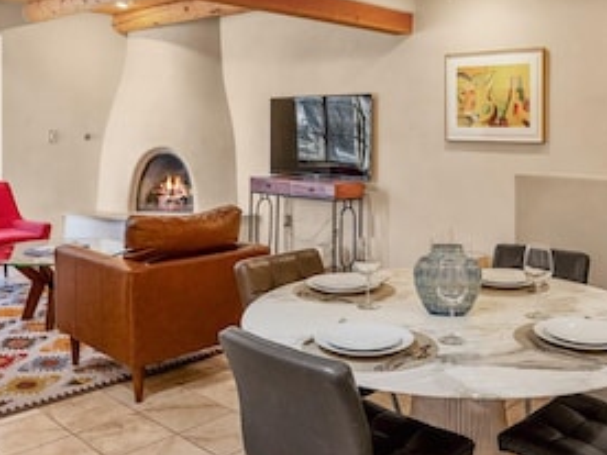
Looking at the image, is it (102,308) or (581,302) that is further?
(102,308)

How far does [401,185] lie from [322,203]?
37.0 inches

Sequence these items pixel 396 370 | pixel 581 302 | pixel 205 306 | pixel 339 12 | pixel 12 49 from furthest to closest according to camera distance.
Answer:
pixel 12 49 > pixel 339 12 > pixel 205 306 > pixel 581 302 > pixel 396 370

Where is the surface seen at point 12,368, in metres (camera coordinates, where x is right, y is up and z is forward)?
(-1.61, -0.76, 4.10)

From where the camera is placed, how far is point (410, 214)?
17.6 ft

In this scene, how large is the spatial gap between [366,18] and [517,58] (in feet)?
3.52

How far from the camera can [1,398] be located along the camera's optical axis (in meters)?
3.67

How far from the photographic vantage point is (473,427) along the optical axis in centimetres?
249

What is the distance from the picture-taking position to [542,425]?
2188mm

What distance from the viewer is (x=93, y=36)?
288 inches

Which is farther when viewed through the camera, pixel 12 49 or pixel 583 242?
pixel 12 49

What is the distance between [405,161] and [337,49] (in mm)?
1171

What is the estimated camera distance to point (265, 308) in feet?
7.94

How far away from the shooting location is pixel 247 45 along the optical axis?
21.5 feet

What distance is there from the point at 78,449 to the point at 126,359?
21.4 inches

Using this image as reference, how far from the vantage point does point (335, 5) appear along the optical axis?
14.7 ft

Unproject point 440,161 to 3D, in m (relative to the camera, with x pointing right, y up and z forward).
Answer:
(1.02, 0.49, 5.06)

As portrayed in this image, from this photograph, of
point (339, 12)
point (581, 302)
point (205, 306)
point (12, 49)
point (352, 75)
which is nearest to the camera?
point (581, 302)

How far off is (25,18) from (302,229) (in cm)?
340

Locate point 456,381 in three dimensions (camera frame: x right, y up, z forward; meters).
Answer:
(0.38, -0.38, 1.77)

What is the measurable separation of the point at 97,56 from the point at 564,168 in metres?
5.10

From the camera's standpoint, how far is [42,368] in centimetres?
408
